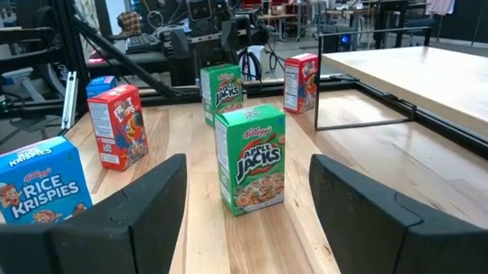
Moving the blue cereal box @ (36,180) toward the green cereal box @ (250,128): is that a move to the left or to the right in this view?
A: left
B: right
Answer: B
Looking at this image, is the gripper to the left of the red box @ (114,106)?
A: No
B: Yes
Answer: A
The red box @ (114,106) is fixed. To meet it, should the blue cereal box @ (36,180) go farther from the camera or closer to the camera? Pick one of those two.
A: closer
B: farther
Answer: B
